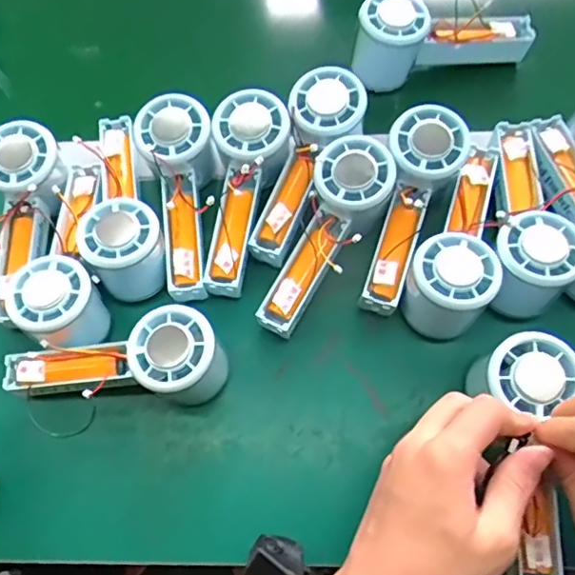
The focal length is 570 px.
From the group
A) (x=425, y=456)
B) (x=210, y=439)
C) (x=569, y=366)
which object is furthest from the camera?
(x=210, y=439)

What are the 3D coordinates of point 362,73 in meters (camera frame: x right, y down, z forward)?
(0.066, -0.190, 0.516)

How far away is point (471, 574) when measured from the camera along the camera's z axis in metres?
0.274

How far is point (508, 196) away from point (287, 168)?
0.168m

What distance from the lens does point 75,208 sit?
17.28 inches

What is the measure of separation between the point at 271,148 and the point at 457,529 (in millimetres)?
283

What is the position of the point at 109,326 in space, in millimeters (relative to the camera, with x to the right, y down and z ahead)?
(-136, 30, 427)

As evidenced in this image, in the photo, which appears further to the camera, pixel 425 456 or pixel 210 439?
pixel 210 439

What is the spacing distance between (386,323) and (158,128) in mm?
225

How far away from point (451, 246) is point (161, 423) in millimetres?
240

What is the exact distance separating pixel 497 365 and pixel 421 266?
3.14 inches

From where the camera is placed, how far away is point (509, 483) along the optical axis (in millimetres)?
303

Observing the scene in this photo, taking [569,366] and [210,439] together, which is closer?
[569,366]

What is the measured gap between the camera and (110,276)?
406 mm

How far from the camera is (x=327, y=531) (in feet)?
1.269

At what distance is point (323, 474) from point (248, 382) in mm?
85

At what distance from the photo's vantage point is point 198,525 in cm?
39.4

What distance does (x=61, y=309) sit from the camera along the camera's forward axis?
37.2 cm

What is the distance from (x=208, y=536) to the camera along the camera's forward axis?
1.288 ft

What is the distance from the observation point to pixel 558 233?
1.292 ft

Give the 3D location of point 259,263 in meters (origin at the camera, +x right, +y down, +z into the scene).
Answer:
(-0.022, -0.019, 0.445)

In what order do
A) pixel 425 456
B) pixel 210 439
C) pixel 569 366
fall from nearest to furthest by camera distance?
pixel 425 456, pixel 569 366, pixel 210 439

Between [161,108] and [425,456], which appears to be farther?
[161,108]
